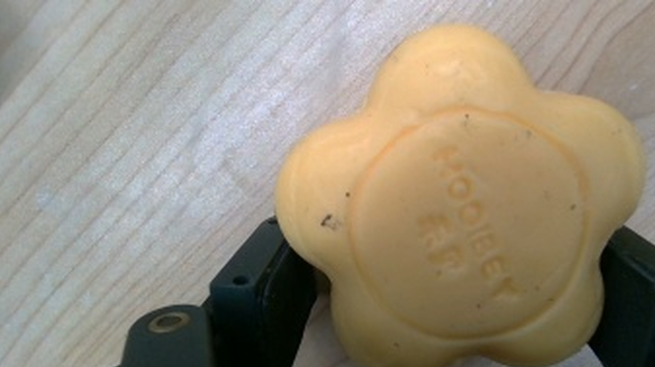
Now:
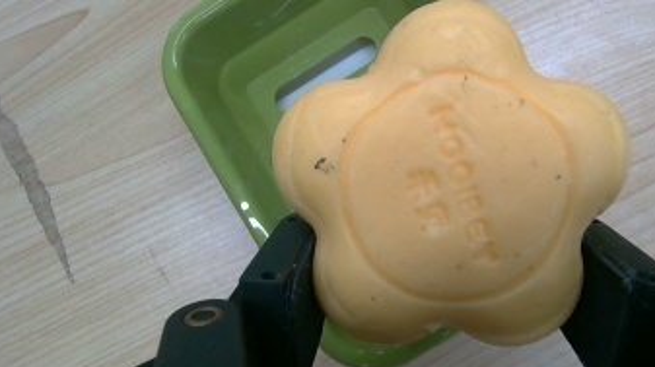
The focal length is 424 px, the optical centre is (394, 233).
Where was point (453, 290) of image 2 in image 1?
moved
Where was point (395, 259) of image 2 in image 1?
moved
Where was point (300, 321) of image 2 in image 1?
on the gripper
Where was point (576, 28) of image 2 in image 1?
out of view
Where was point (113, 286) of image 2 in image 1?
out of view
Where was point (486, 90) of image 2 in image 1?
moved
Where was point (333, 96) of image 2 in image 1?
moved
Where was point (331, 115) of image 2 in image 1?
moved
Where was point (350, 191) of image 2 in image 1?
moved
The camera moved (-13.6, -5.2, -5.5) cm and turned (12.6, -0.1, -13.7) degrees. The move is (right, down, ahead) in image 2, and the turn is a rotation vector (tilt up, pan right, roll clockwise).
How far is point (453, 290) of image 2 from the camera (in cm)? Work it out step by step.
In image 1: it moved, so can't triangulate
Estimated depth ≈ 6.4 cm
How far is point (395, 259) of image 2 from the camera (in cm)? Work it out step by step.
In image 1: it moved, so can't triangulate
Estimated depth ≈ 6.3 cm
